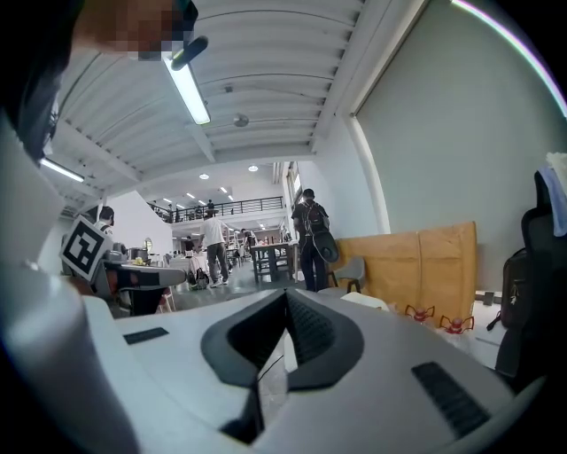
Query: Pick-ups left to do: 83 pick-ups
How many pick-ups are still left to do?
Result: 83 pick-ups
Query: Please determine how far apart the seat at pixel (342, 293) and the backpack at pixel (314, 217) are. In meters, please. Roughly is fine. Return JSON.
Result: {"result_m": 1.0}
Query: Need to know how much deeper the backpack at pixel (314, 217) is than the seat at pixel (342, 293). In meters, please. Roughly is fine. Return JSON.
Result: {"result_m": 0.6}
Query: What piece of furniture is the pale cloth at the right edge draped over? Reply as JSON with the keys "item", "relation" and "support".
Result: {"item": "cloth", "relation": "on", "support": "chair"}
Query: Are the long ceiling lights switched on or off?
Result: switched on
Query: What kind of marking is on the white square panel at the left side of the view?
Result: a black-and-white square fiducial marker
